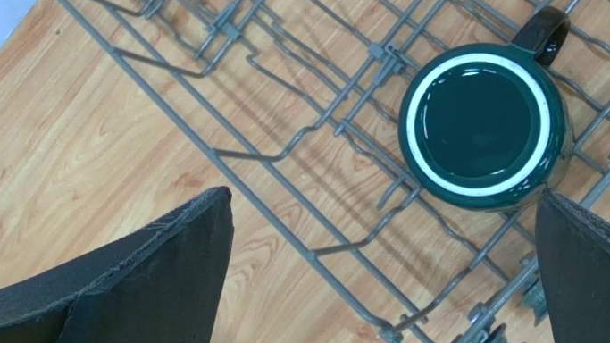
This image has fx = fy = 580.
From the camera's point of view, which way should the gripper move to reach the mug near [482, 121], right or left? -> Right.
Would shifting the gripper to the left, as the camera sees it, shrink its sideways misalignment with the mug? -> No.
